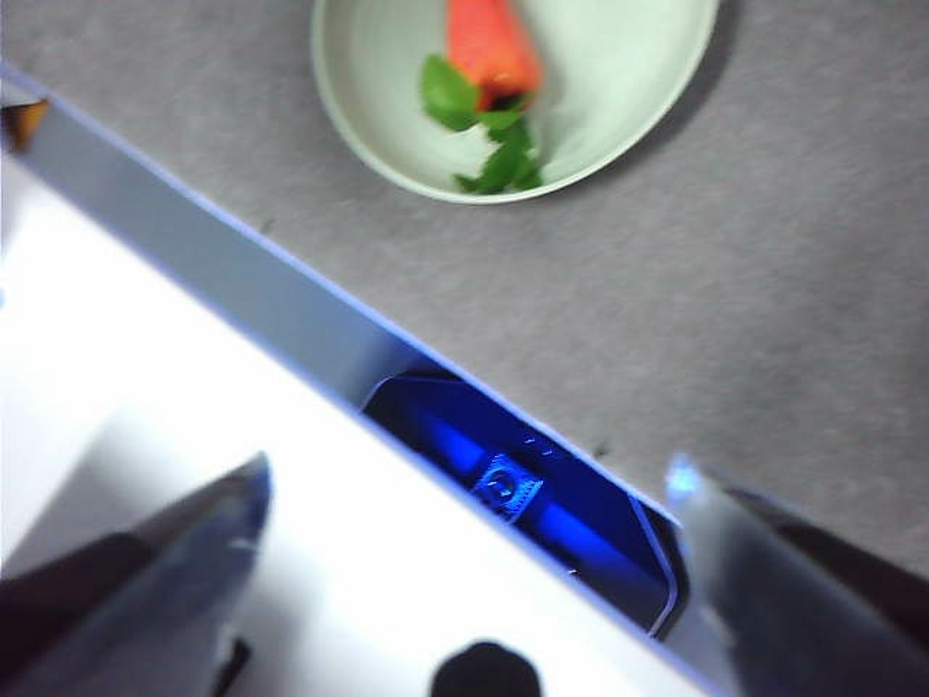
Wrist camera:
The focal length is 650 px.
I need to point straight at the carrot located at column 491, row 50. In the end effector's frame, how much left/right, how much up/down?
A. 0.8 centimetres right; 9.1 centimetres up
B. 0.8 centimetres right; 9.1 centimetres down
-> A
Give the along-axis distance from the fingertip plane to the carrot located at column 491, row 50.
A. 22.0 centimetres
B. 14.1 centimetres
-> A
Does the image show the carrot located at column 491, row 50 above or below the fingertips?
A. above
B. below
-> A
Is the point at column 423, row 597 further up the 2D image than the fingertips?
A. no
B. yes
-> A
